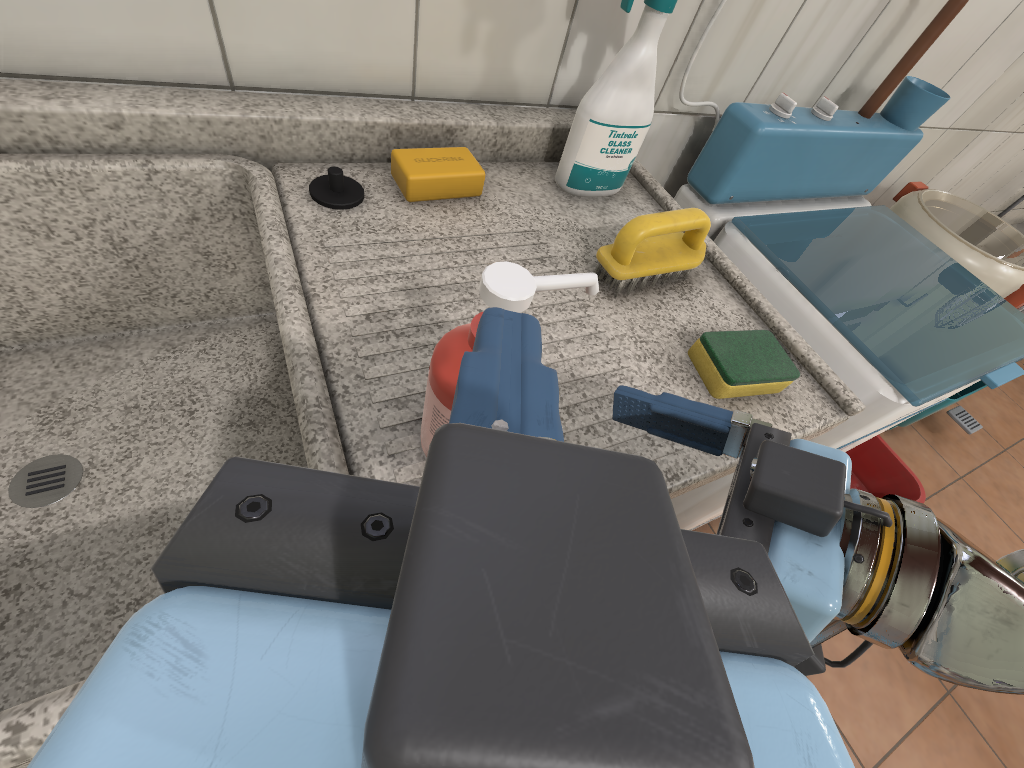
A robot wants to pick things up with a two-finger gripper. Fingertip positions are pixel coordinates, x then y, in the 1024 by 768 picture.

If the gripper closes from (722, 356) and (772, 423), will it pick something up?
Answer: No

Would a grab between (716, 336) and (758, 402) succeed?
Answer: Yes

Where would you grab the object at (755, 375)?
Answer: [[689, 341], [751, 402]]

